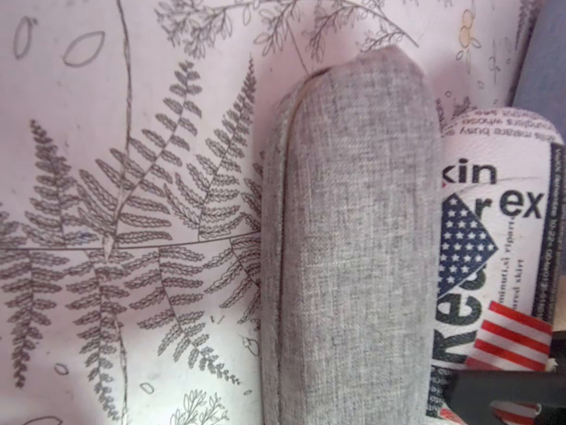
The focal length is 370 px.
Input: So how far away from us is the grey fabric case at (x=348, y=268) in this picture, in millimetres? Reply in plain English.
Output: In this image, the depth of the grey fabric case at (x=348, y=268) is roughly 113 mm.
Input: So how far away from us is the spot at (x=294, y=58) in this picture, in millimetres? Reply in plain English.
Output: In this image, the depth of the spot at (x=294, y=58) is roughly 135 mm.
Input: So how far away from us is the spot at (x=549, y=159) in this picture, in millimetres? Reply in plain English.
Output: In this image, the depth of the spot at (x=549, y=159) is roughly 157 mm.
